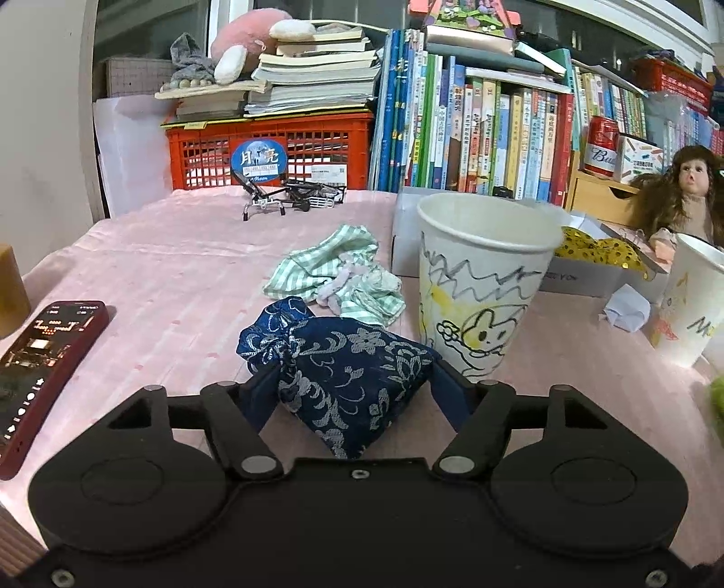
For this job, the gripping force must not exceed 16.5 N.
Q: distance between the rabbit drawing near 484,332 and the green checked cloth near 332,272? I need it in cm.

10.0 cm

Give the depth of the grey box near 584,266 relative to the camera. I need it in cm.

25.1 cm

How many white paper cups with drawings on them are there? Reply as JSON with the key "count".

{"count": 2}

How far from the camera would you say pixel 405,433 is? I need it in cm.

14.7 cm

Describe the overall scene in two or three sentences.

A black gripper faces a cluttered table covered with a pink cloth, with pieces of patterned fabric in front of it. Decorated drinking vessels and a long-haired doll are also on the table. Books, papers and red plastic containers fill the background by the windows.

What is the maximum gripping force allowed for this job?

The maximum gripping force allowed is 16.5 N.

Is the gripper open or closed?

The gripper is open, with its two fingers spread apart.

